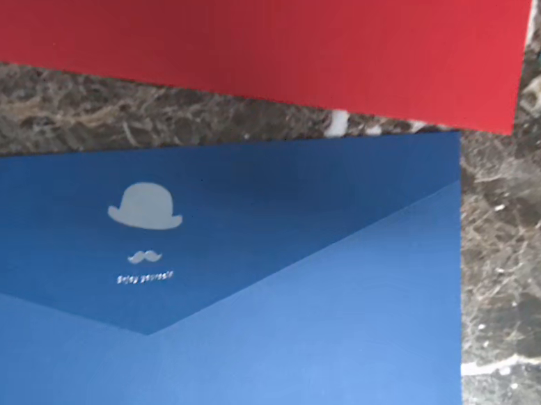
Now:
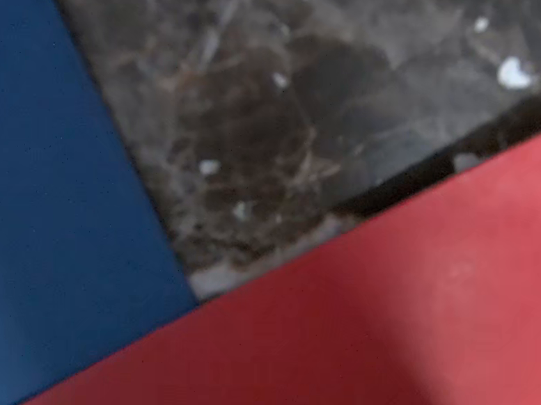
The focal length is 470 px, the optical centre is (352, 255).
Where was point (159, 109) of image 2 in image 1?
[474, 305]
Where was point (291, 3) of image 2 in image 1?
[524, 282]
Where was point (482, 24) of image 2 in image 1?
out of view
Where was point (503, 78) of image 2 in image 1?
out of view
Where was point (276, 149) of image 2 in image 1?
[505, 326]
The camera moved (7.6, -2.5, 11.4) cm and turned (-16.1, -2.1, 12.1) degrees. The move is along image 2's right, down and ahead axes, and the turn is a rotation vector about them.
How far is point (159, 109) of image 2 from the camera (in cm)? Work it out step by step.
Match in image 1: (474, 305)
Lens distortion: small, but non-square pixels can throw off triangulation
Estimated depth ~ 6.1 cm
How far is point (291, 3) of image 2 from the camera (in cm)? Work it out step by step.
Match in image 1: (524, 282)
Lens distortion: small, but non-square pixels can throw off triangulation
Estimated depth ~ 5.9 cm
